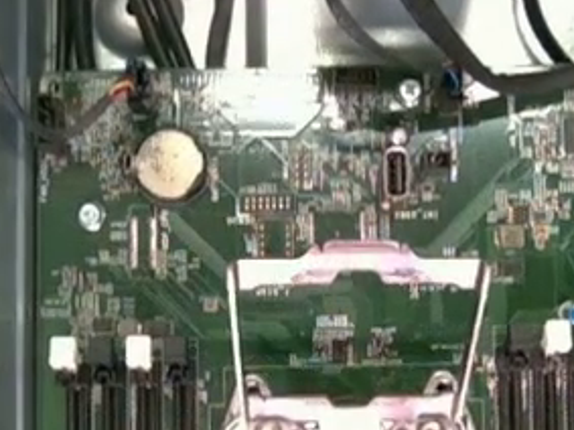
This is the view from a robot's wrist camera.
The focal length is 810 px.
The surface at (469, 78) has a depth from the camera of 244 millimeters.
The surface at (114, 270) has a depth from the camera of 238 millimeters.
The z-distance from the camera to the surface at (313, 410) is 220 millimeters.
The depth at the surface at (408, 132) is 240 millimeters.
